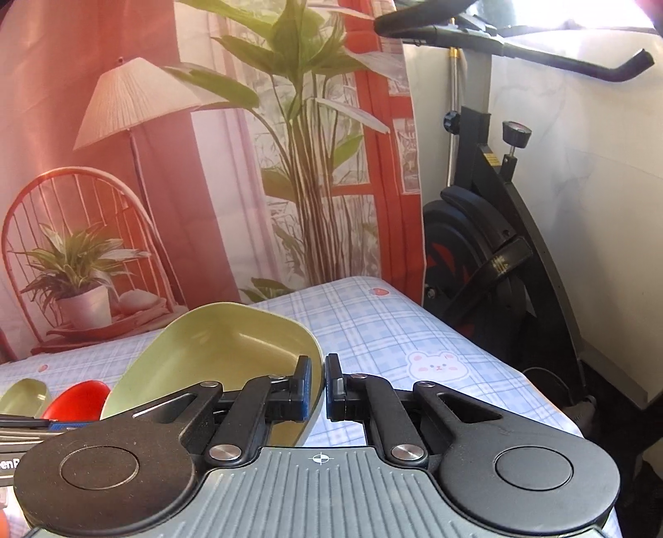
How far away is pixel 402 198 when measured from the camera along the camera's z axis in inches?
22.15

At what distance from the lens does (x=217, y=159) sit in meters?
0.465

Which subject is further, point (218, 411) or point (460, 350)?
point (460, 350)

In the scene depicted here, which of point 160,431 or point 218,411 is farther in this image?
point 218,411

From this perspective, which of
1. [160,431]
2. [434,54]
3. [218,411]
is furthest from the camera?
[434,54]

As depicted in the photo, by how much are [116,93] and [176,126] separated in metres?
0.137

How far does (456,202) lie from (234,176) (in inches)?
17.87

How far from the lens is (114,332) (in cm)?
54.4

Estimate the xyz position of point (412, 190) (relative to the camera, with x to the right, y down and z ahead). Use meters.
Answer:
(0.186, -0.191, 0.563)

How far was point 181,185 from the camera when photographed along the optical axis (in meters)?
0.469

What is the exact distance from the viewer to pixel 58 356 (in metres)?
0.424

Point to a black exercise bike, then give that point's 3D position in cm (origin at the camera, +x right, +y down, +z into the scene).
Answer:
(489, 248), at (33.6, -7.8, 53.7)

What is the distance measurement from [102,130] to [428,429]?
584 mm

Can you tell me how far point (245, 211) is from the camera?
521 mm

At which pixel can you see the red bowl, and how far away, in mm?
(78, 399), 257 mm

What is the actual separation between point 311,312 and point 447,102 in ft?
2.783

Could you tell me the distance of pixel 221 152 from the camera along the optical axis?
1.510 ft

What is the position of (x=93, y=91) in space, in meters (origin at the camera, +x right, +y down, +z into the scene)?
(-0.379, -0.335, 0.340)

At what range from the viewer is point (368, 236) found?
0.578m
